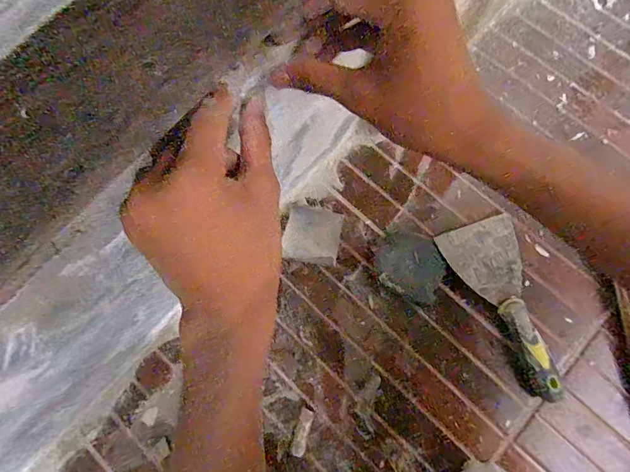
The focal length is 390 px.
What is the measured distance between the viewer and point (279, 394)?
41.9cm

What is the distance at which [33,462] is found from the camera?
396mm

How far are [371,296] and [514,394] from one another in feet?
0.594

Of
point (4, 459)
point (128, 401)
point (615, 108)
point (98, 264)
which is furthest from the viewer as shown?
point (615, 108)

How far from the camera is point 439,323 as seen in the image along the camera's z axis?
43.5cm

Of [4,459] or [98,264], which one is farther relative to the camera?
[4,459]

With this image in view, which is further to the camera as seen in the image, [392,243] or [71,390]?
[392,243]

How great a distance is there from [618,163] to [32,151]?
1.918 ft

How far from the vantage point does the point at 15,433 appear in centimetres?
31.2

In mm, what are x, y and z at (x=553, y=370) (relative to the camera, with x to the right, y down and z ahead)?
(245, 138, 396)

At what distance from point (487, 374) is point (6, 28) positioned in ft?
1.525

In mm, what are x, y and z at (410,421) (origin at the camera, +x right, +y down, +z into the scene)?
(102, 197, 411)

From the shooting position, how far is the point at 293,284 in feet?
1.454

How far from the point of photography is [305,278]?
0.445m

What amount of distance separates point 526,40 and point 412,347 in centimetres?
42.8

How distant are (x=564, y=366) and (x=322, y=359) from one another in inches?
10.31

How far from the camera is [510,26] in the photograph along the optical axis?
51.8 centimetres

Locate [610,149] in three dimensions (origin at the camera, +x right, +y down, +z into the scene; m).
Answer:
(0.362, -0.105, 0.473)

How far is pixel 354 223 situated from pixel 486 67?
0.897ft

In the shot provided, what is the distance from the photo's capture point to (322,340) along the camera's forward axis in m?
0.433

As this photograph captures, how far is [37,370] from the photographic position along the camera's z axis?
0.270 metres

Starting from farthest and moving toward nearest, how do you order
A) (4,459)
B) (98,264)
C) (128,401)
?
(128,401)
(4,459)
(98,264)
